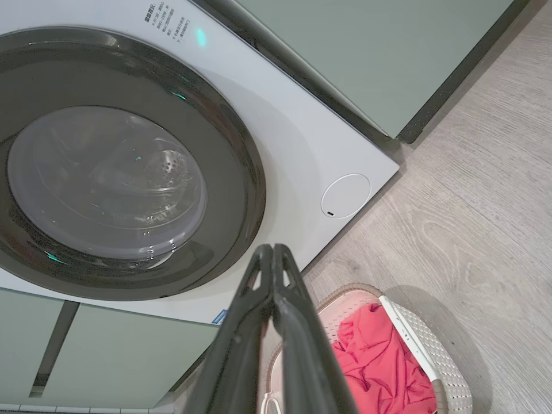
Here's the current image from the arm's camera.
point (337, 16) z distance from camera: 16.0in.
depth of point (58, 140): 16.3in.
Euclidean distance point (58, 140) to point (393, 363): 23.7in.
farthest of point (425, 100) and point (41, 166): Point (425, 100).
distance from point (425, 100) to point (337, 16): 9.2in.
